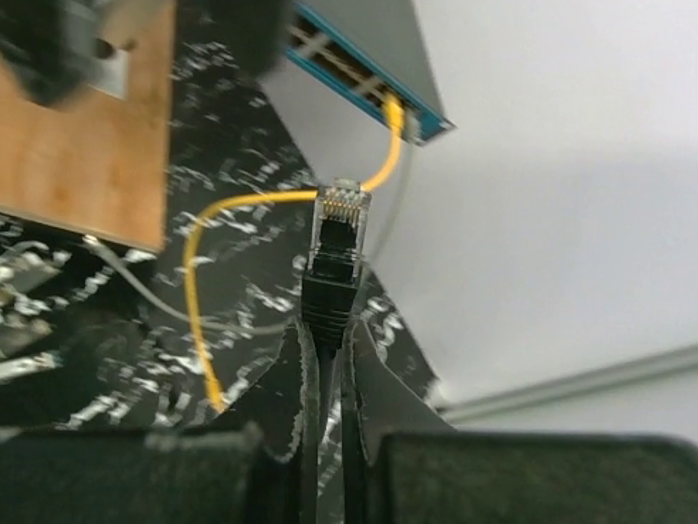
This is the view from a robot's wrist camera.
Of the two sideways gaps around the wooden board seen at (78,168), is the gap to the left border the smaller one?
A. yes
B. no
A.
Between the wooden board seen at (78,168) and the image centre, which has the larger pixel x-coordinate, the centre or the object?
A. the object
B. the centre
B.
